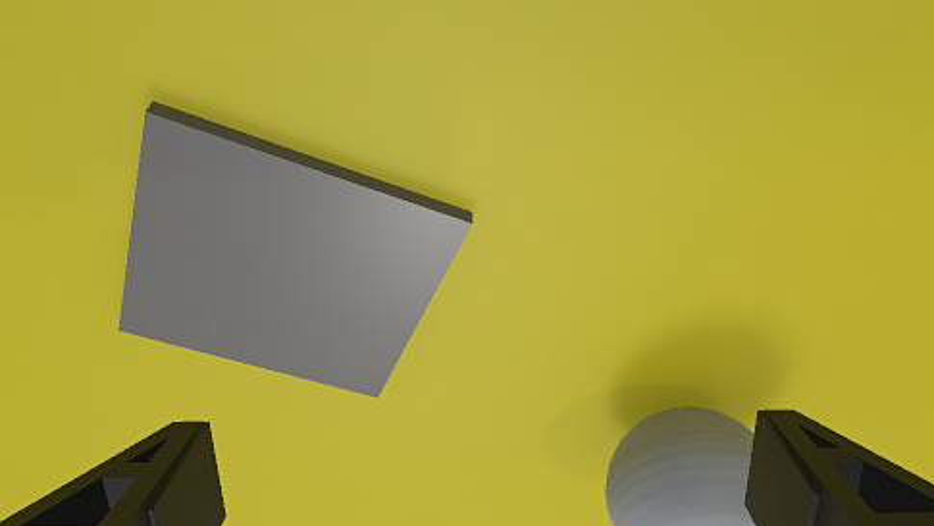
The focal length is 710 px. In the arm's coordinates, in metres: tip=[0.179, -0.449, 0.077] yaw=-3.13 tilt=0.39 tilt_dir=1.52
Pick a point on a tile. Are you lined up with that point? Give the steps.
Tile: at (278, 255)
Where the gripper would land: (489, 120)
Gap right in the picture ≈ -0.060 m
Gap up in the picture ≈ -0.040 m
Picture right, in the arm's axes = (cos(yaw), sin(yaw)) = (cos(-3.13), sin(-3.13)) = (-1.000, -0.012)
Picture up, in the arm's axes = (-sin(yaw), cos(yaw)) = (0.012, -1.000)
Move = gap right · picture right + gap up · picture up = -0.060 · (-1.000, -0.012) + (-0.040) · (0.012, -1.000) = (0.060, 0.041) m
Goal = tip + move = (0.179, -0.449) + (0.060, 0.041) = (0.239, -0.408) m
Distance to move = √(0.060² + 0.041²) = 0.073 m
Lined up (within 0.02 m)? 0.073 ≥ 0.02, so no
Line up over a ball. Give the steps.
Ball: at (686, 498)
Where the gripper would land: (489, 120)
Gap right in the picture ≈ 0.059 m
Gap up in the picture ≈ -0.105 m
Picture right, in the arm's axes = (cos(yaw), sin(yaw)) = (cos(-3.13), sin(-3.13)) = (-1.000, -0.012)
Picture up, in the arm's axes = (-sin(yaw), cos(yaw)) = (0.012, -1.000)
Move = gap right · picture right + gap up · picture up = 0.059 · (-1.000, -0.012) + (-0.105) · (0.012, -1.000) = (-0.060, 0.104) m
Goal = tip + move = (0.179, -0.449) + (-0.060, 0.104) = (0.119, -0.345) m
Distance to move = √((-0.060)² + 0.104²) = 0.120 m
Already lined up (within 0.02 m)? 0.120 ≥ 0.02, so no
